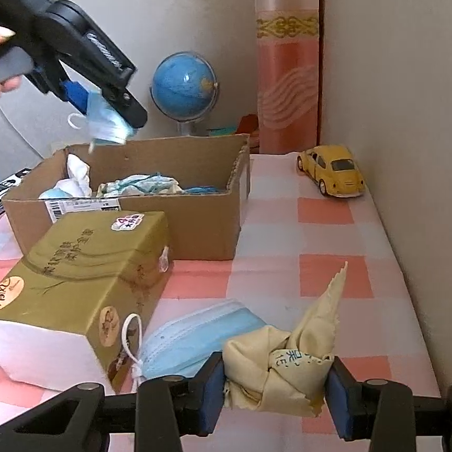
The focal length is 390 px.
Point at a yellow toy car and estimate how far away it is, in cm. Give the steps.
Pixel: (331, 165)
Edges: (314, 181), (354, 162)
Apparent span = √((354 − 314)² + (181 − 162)²) = 44 px
True span ≈ 5.0 cm
Depth = focal length × true span / apparent span = 390 × 5.0 / 44 = 44.3 cm
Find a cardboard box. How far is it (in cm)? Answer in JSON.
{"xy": [204, 224], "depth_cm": 30.4}
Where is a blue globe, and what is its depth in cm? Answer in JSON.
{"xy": [183, 87], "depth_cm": 101.4}
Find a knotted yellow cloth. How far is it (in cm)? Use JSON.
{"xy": [277, 371], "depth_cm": 12.9}
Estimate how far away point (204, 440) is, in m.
0.195
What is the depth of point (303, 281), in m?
0.304
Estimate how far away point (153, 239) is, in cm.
26.5
